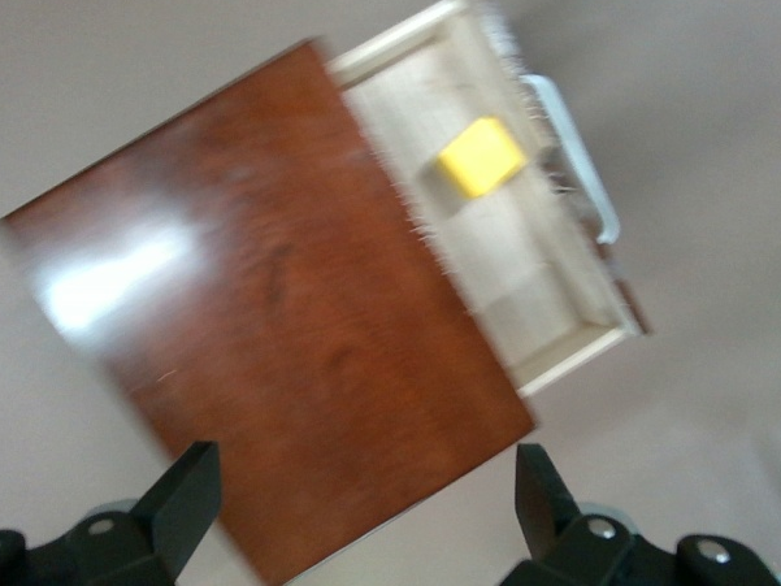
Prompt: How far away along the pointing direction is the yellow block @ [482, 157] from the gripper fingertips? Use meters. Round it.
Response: Still 0.32 meters.

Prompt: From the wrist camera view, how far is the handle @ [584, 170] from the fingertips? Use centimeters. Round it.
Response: Close to 34 centimeters.

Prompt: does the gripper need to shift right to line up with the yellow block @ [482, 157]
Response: yes

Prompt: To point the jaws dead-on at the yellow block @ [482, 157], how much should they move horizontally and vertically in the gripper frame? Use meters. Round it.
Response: It's 0.09 meters right and 0.15 meters up in the gripper's frame.

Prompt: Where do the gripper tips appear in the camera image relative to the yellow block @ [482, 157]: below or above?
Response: The gripper tips appear below the yellow block @ [482, 157] in the camera image.

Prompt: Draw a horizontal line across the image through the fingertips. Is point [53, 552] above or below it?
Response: Point [53, 552] appears below the fingertips in the image.

